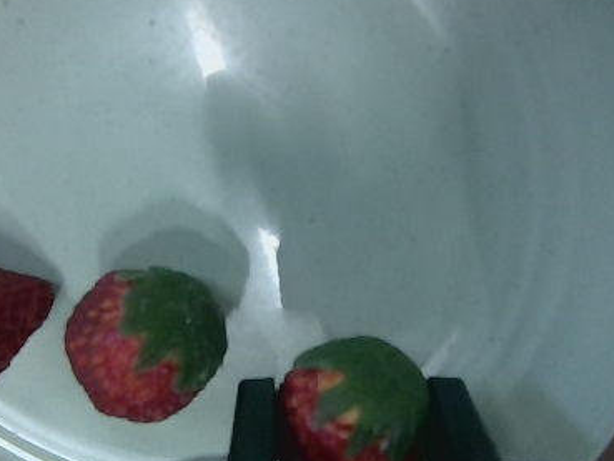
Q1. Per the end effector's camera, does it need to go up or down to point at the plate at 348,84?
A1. Up.

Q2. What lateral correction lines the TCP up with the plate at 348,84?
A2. Left 0.2 centimetres.

